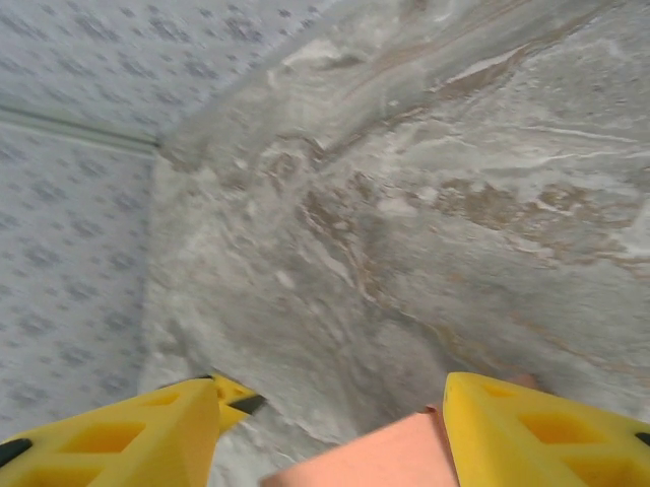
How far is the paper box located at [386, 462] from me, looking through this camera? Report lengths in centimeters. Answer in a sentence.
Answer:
Seen from the camera, the paper box located at [386, 462] lies at a depth of 18.0 cm.
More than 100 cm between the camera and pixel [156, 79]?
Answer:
Nope.
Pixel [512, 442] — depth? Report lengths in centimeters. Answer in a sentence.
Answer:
The depth of pixel [512, 442] is 6.1 cm.
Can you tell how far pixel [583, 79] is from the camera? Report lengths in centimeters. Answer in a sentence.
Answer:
Pixel [583, 79] lies at roughly 22.5 cm from the camera.
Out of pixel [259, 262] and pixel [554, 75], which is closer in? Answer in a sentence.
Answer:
The nearer to the camera, of pixel [259, 262] and pixel [554, 75], is pixel [554, 75].
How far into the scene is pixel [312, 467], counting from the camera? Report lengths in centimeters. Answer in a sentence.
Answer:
From the lens, pixel [312, 467] is about 21.7 cm away.
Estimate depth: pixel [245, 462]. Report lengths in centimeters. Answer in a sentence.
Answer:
In this image, the depth of pixel [245, 462] is roughly 44.8 cm.
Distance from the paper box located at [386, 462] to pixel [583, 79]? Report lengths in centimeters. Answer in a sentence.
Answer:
The segment joining pixel [583, 79] and the paper box located at [386, 462] has a length of 23.3 cm.
